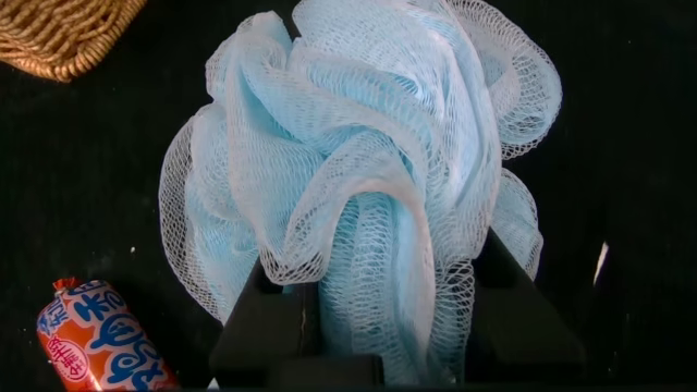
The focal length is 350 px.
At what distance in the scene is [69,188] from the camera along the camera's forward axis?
0.16 meters

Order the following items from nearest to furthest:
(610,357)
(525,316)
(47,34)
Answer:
1. (525,316)
2. (610,357)
3. (47,34)

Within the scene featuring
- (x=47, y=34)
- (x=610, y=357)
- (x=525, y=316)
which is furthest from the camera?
(x=47, y=34)

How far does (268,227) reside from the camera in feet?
0.28

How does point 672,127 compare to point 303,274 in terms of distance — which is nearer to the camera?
point 303,274

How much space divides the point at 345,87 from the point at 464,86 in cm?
3.0

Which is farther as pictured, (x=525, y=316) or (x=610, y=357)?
(x=610, y=357)

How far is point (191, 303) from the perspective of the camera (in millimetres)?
147

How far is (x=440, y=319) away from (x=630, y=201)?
5.26 inches

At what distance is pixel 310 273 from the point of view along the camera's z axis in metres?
0.08

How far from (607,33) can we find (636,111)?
0.152 feet

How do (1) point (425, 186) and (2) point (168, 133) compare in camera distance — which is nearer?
(1) point (425, 186)

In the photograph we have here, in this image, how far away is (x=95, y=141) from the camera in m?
0.17

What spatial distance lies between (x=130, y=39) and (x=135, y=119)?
0.05 meters

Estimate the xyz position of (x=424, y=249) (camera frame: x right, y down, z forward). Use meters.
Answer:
(0.019, 0.012, 0.079)

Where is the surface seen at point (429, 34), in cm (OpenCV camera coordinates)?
(2.3, -4.1, 9.0)

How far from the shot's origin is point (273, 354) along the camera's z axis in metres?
0.07

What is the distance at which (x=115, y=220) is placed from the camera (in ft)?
0.52

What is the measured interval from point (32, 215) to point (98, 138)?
0.148ft

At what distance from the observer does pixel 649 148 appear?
0.17 metres

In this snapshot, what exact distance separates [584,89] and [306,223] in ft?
0.56

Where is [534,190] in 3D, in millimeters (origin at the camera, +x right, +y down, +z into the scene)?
(88, -2, 161)

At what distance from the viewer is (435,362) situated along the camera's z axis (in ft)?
0.27
